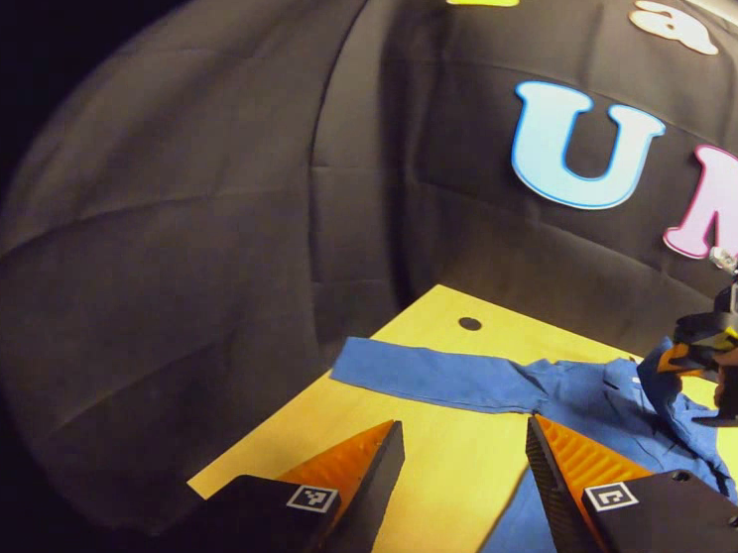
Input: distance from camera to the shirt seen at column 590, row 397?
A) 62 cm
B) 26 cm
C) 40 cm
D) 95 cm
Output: C
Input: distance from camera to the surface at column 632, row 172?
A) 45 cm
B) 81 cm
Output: A
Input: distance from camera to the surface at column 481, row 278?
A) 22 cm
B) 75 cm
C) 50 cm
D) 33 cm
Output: B
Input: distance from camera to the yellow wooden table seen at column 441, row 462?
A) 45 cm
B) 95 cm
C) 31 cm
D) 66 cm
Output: C
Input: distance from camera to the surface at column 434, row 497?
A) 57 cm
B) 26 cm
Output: B
